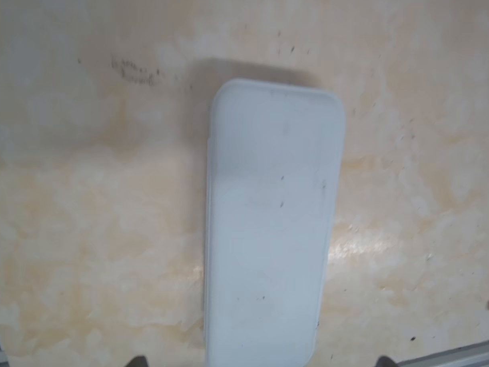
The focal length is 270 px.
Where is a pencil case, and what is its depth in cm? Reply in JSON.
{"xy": [272, 228], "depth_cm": 18.6}
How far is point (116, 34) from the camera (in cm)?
16.5
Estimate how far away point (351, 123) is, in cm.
20.9
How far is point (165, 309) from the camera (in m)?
0.215
